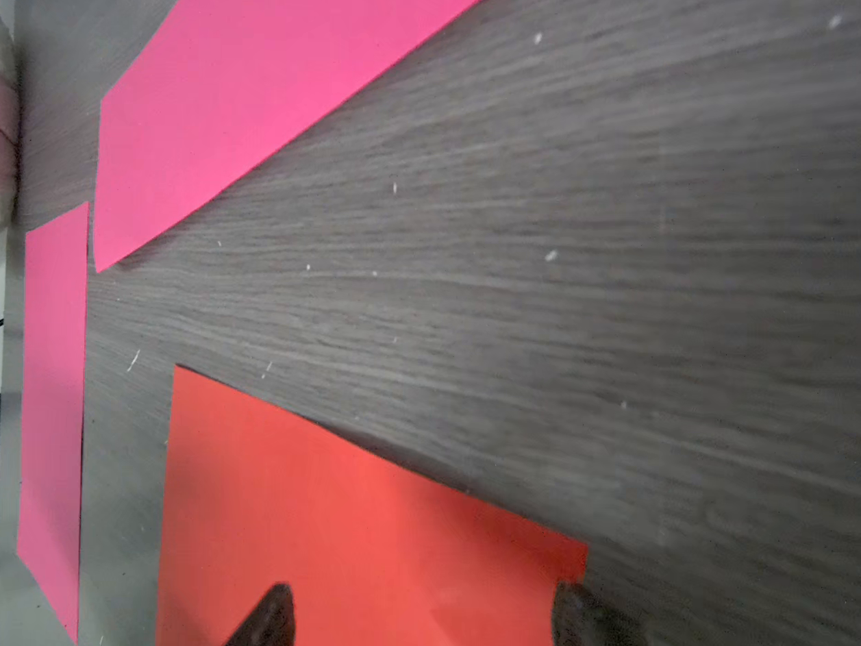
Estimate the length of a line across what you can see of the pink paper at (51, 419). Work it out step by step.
Actual size ≈ 29.5 cm
Opposite edges: (47, 599), (57, 217)
Size in pixels = √((57 - 47)² + (599 - 217)²) = 382 px
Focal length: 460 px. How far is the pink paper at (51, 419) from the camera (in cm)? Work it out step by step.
Depth = focal length · actual size / size in pixels = 460 · 29.5 / 382 = 35.5 cm
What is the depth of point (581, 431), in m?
0.096
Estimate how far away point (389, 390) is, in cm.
13.1
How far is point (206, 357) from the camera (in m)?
0.202
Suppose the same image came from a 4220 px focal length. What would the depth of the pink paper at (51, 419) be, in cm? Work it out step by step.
Depth = focal length · actual size / size in pixels = 4220 · 29.5 / 382 = 325.9 cm
